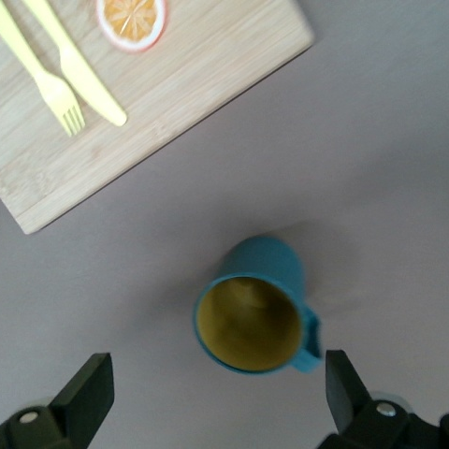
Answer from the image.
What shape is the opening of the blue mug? The mug's opening is round.
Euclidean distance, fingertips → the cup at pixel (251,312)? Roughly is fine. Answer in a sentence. The cup at pixel (251,312) lies roughly 7 inches from the fingertips.
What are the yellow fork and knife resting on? A wooden board
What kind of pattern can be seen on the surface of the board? Light wood grain
